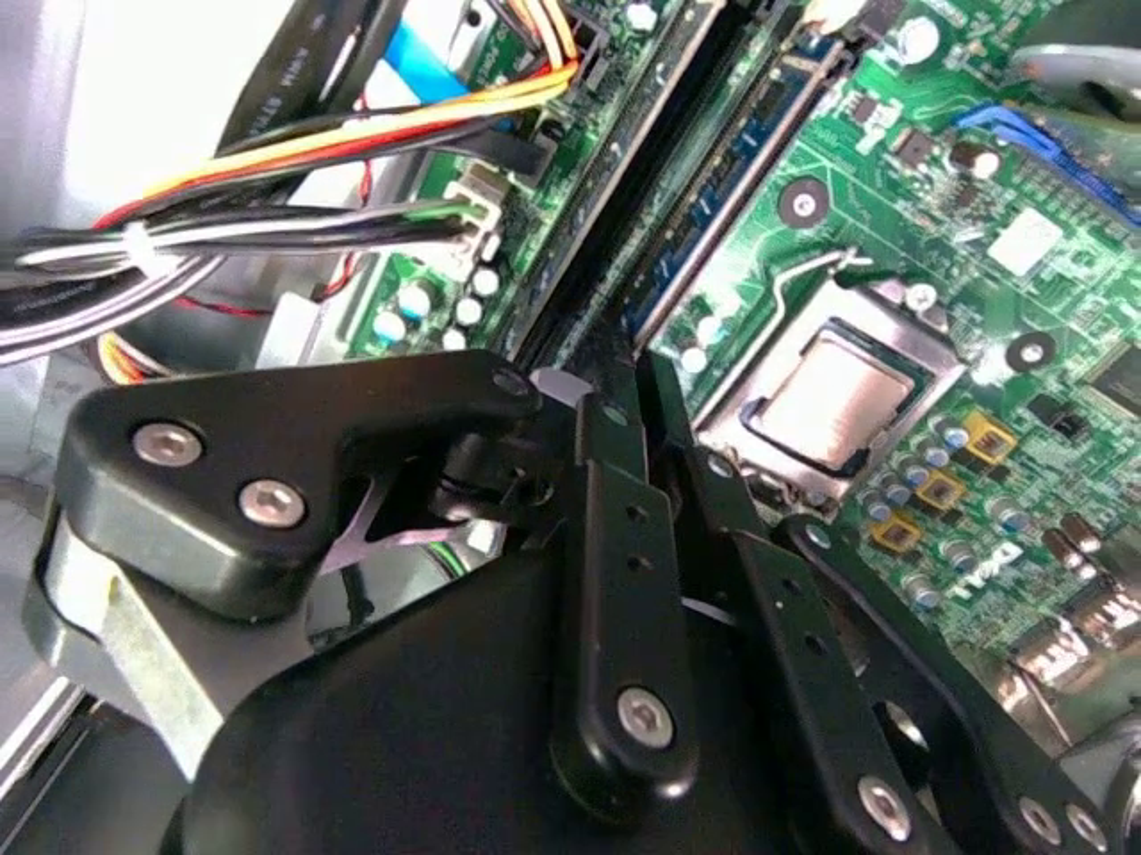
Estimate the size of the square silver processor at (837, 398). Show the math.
Physical size ≈ 3.1 cm
Edges: (795, 449), (872, 358)
Apparent size = sqrt((872 - 795)^2 + (449 - 358)^2) = 119 px
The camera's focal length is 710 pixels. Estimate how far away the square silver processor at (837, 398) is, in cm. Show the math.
Distance from the camera = focal length * physical size / apparent size = 710 * 3.1 / 119 = 18.5 cm
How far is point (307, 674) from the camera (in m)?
0.063
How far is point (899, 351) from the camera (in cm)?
17.8
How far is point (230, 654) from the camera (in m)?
0.069
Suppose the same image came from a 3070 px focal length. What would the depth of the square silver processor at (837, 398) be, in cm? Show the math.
Distance from the camera = focal length * physical size / apparent size = 3070 * 3.1 / 119 = 80.0 cm
